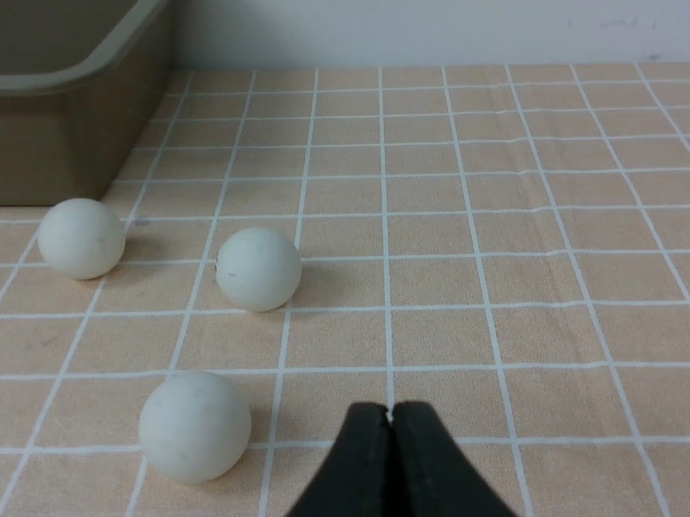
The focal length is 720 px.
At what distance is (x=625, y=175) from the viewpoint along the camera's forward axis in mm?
428

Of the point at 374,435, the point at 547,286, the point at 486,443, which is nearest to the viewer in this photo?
the point at 374,435

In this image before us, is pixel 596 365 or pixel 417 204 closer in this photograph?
pixel 596 365

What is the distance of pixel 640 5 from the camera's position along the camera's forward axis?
0.518 m

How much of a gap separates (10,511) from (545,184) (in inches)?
12.47

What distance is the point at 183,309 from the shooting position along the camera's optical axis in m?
0.354

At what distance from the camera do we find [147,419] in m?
0.258

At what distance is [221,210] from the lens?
420 millimetres

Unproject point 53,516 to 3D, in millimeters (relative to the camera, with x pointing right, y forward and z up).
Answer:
(-106, 268, -94)

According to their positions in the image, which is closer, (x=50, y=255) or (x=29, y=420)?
(x=29, y=420)

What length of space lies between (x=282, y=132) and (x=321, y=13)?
4.23 inches

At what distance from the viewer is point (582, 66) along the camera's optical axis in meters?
0.544

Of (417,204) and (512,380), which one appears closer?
(512,380)

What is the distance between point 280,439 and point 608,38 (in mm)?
405

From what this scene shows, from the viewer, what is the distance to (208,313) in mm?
351

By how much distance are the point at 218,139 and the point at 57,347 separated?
19.6 centimetres

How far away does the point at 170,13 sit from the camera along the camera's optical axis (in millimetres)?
513

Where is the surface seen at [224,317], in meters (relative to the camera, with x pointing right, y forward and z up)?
(-0.058, 0.348, -0.029)

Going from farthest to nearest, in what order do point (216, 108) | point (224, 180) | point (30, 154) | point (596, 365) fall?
point (216, 108) > point (224, 180) > point (30, 154) > point (596, 365)

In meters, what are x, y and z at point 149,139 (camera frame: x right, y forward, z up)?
(-0.129, 0.486, 0.079)

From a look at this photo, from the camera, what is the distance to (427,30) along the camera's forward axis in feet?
1.760

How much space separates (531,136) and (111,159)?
26.1 centimetres
